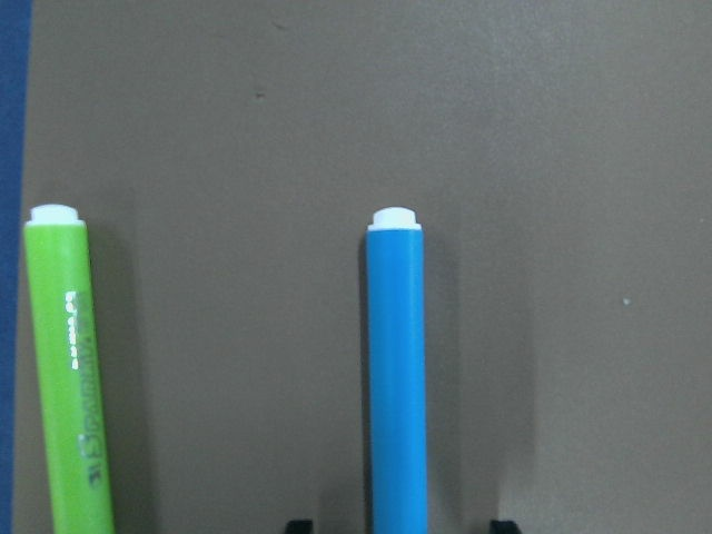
### In this picture, how far from the camera is the point at (186, 79)?
~0.153m

### what's the real distance the point at (418, 492) to the point at (295, 52)
~0.132m

### How far is the point at (705, 471) from me, looking through this camera?
~0.154m

